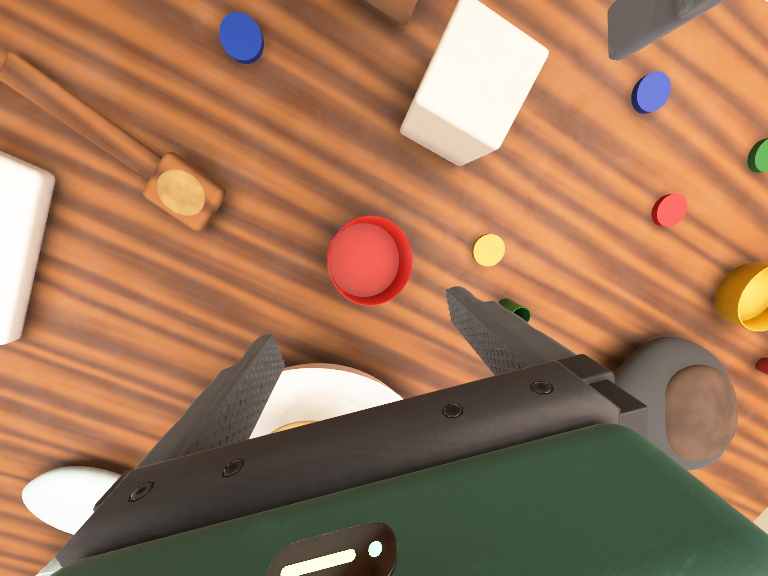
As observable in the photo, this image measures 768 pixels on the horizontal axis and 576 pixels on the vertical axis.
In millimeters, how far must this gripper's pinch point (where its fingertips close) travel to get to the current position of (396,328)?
242

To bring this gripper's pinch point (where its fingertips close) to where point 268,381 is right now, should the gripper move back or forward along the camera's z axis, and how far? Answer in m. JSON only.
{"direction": "back", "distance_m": 0.026}

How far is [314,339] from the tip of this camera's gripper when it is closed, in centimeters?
25.3

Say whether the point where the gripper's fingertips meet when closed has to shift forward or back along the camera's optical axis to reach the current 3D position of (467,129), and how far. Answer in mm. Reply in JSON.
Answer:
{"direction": "forward", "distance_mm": 75}

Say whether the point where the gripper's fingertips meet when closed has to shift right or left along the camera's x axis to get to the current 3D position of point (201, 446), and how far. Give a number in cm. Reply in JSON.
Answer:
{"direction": "left", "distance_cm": 4.9}

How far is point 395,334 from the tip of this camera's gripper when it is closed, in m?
0.245

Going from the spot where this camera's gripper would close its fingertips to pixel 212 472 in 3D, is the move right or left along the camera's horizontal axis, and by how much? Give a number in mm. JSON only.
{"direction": "left", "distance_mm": 26}

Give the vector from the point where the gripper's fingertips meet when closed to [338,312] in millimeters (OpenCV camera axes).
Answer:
(-52, 9, 224)

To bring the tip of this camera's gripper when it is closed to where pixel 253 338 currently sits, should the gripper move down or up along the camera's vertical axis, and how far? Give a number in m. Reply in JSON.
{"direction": "down", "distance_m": 0.046}

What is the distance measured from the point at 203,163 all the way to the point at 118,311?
23.0cm

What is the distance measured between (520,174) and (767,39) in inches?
13.45

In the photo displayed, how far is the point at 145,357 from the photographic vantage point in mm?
403

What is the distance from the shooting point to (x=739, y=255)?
434 millimetres

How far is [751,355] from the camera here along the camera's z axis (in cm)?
48.4

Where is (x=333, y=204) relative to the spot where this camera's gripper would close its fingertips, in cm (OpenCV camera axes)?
(-5.2, -13.3, 18.6)

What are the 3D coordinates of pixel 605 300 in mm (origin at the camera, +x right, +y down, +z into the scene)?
(336, 19, 436)

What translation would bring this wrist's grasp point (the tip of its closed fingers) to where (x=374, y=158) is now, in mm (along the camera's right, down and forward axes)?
(1, -188, 176)

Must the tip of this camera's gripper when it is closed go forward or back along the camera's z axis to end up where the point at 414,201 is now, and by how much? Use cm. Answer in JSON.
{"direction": "forward", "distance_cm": 19.3}

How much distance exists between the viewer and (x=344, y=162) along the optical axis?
35.8 cm

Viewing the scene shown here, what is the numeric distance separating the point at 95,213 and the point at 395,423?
0.472m
